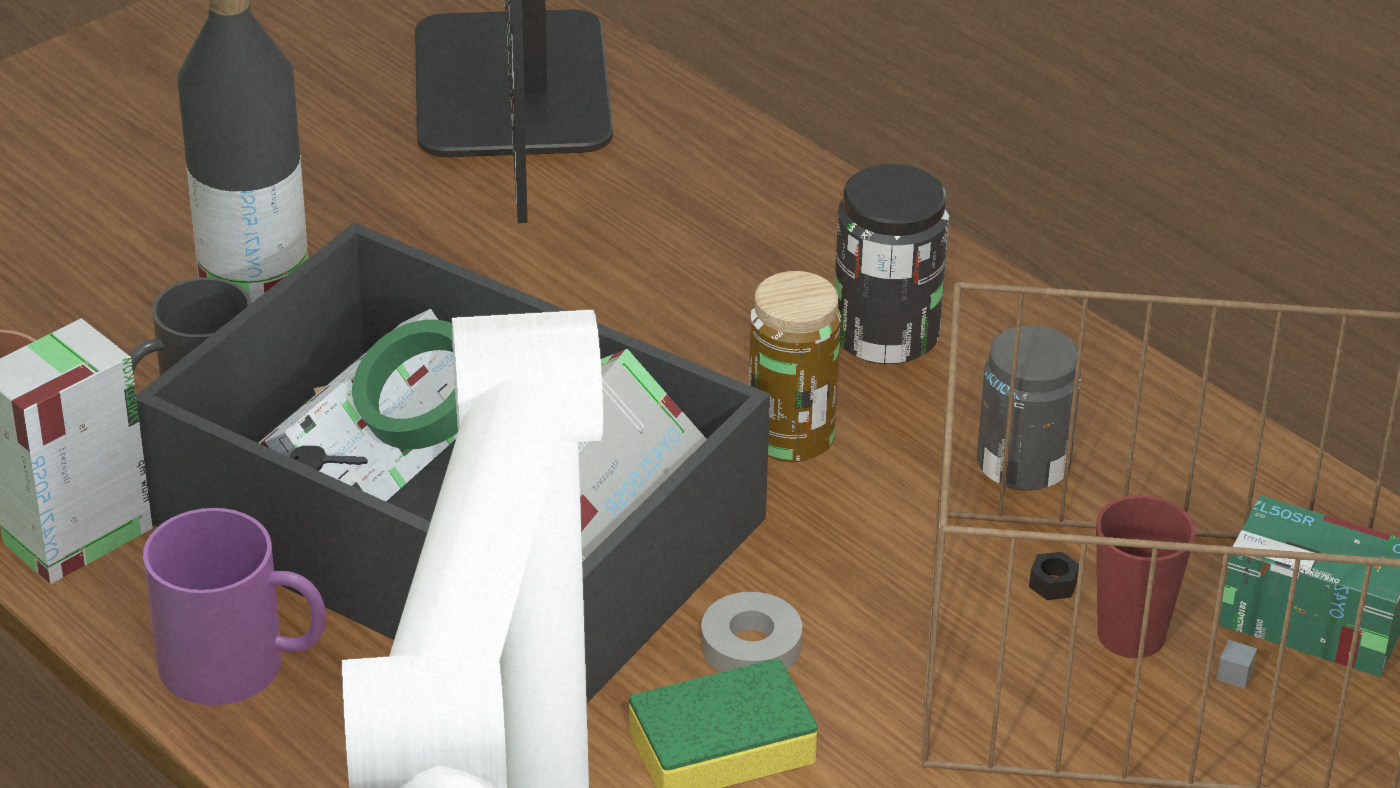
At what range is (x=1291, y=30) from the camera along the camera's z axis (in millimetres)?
4283

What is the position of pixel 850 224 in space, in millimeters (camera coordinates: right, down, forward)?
(117, -131, 2469)

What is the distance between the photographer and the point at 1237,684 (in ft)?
7.396

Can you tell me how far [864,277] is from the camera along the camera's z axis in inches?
97.68

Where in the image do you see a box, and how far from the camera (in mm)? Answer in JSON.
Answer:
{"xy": [1316, 586], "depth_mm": 2241}

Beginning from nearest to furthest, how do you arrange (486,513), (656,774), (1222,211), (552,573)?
(486,513) → (552,573) → (656,774) → (1222,211)

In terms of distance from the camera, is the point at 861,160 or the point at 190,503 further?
the point at 861,160

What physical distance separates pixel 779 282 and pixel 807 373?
71 mm

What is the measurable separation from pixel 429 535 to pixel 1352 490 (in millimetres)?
963

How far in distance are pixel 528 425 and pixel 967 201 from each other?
2277 mm

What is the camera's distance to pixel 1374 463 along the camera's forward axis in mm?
3582

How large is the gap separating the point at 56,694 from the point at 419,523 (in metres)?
1.187

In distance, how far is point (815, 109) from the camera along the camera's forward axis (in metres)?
4.119

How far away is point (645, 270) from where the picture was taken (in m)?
2.627

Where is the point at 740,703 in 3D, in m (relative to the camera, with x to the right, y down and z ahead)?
(0.028, 0.212, 2.183)

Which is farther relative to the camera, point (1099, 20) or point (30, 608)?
point (1099, 20)

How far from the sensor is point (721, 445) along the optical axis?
227.2cm

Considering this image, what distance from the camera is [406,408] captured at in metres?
2.388
